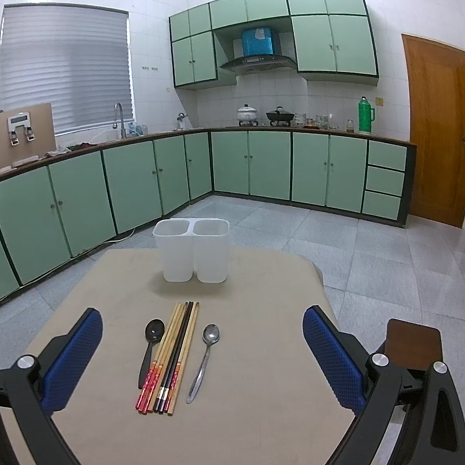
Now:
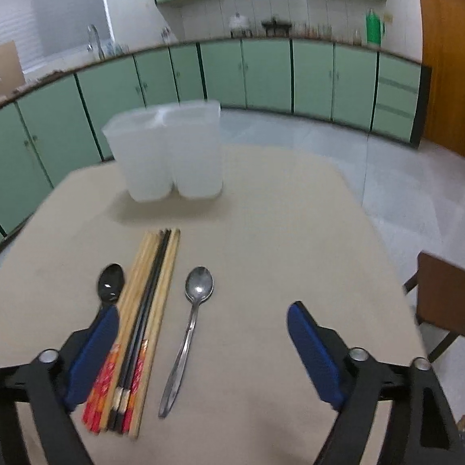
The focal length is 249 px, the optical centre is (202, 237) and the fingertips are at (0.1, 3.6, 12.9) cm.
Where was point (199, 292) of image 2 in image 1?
[211, 337]
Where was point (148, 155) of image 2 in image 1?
[181, 252]
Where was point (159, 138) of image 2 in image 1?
[188, 243]
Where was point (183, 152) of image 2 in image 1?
[204, 253]
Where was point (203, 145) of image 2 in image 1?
[218, 249]
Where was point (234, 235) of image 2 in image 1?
[233, 307]
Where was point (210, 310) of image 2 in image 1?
[218, 348]
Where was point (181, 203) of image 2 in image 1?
[198, 284]
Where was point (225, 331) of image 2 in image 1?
[226, 359]
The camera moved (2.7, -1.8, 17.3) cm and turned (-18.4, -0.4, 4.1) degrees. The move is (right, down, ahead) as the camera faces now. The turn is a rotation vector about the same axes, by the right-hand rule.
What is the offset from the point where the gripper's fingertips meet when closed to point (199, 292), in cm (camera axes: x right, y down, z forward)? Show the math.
In image 1: (211, 337)
Lens distortion: too large to triangulate
Depth ≈ 22.9 cm
Right of the camera = (x − centre x) × depth ÷ focal length = (199 − 202) × 22.9 ÷ 249 = -0.3 cm
Down from the camera = (y − centre y) × depth ÷ focal length = (292 − 237) × 22.9 ÷ 249 = 5.1 cm
From the fingertips = (right, down, depth) − fingertips = (-0.3, 5.1, 22.9) − (0.1, 3.6, 12.9) = (-0.4, 1.5, 10.0) cm
Would the fingertips close on that exact spot? no
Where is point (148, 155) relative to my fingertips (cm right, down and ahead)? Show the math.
In image 1: (181, 252)
Lens distortion: too large to triangulate
Depth ≈ 29.1 cm
Right of the camera ≈ -6.7 cm
Down from the camera ≈ -10.1 cm
From the fingertips = (right, down, depth) − fingertips = (-6.7, -10.1, 29.1) − (0.1, 3.6, 12.9) = (-6.8, -13.7, 16.2) cm
Would the fingertips close on that exact spot? no
